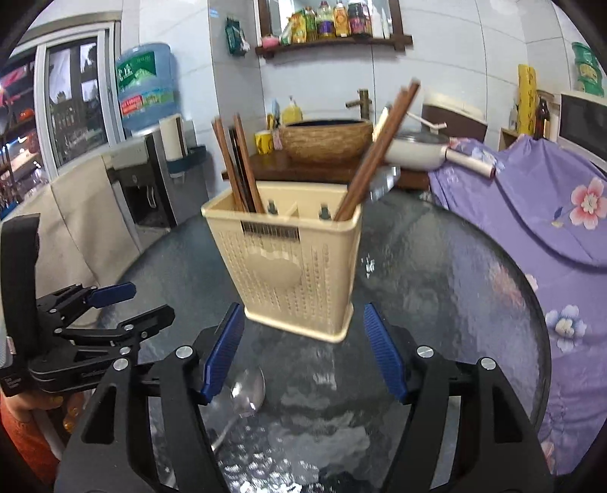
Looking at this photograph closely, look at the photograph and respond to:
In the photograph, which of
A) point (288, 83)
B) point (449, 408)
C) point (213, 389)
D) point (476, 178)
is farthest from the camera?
point (288, 83)

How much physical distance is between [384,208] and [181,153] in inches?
28.90

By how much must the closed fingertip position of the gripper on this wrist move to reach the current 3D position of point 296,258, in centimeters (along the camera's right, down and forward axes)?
(-0.7, -2.5, 6.2)

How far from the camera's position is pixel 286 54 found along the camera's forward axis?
909mm

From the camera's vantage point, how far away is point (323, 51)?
0.854 metres

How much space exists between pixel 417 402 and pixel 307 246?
0.459 ft

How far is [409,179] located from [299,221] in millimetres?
657

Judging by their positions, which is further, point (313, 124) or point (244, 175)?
point (313, 124)

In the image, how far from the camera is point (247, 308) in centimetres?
28.2

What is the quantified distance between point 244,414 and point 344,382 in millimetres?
108

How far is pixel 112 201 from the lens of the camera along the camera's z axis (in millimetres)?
816

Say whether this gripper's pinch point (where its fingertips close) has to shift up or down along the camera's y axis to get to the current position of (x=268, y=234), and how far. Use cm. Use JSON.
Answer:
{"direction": "up", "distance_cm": 4.5}

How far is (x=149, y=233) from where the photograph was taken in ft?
3.064

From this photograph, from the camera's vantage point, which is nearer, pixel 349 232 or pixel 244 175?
pixel 349 232

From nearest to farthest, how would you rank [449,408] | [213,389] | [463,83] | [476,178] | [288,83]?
[213,389] < [449,408] < [476,178] < [463,83] < [288,83]

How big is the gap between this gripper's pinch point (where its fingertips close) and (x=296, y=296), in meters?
0.097

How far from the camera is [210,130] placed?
0.864 m

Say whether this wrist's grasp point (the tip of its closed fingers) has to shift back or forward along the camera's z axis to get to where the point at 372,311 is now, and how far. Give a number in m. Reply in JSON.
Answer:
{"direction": "back", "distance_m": 0.024}

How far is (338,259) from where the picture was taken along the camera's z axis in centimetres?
17.6

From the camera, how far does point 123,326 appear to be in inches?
4.67

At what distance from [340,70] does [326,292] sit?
1.140 m

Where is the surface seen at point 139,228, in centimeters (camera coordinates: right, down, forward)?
(-81.1, -7.7, 94.6)

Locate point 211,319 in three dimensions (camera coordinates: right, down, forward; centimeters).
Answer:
(-12.5, 10.2, 29.2)

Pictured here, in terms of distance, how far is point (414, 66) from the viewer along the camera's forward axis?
0.766m

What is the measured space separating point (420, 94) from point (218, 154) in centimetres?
98.6

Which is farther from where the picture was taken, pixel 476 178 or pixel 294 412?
pixel 476 178

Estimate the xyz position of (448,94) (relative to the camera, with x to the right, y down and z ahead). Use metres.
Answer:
(0.699, -0.723, 0.785)
